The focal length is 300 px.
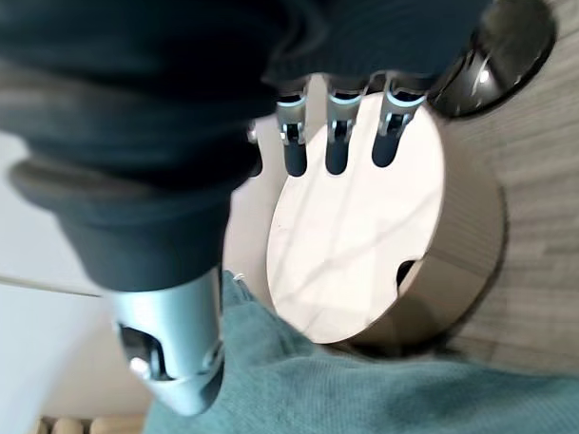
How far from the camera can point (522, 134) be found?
70.0cm

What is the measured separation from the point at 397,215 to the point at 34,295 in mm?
817

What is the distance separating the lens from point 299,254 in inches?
28.31

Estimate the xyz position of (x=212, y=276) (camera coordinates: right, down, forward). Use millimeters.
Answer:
(-17, 14, 66)

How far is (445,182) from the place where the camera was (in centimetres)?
52.6

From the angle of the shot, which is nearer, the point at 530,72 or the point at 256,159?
the point at 256,159

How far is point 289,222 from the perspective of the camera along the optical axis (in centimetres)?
80.0

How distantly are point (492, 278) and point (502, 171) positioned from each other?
24.8 centimetres

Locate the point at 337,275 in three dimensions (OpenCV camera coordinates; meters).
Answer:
(0.097, 0.118, 0.594)

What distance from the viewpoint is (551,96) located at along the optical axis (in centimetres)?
67.9

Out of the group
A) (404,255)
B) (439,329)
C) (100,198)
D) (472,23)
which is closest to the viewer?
(100,198)

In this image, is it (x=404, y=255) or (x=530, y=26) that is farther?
(x=530, y=26)

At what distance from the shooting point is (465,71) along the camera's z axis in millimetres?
829

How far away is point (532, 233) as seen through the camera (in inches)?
24.47

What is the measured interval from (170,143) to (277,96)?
0.033m

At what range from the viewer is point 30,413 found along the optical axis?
2.076ft

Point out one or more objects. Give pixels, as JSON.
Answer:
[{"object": "cushion", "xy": [371, 406]}]

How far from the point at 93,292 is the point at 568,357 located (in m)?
1.000
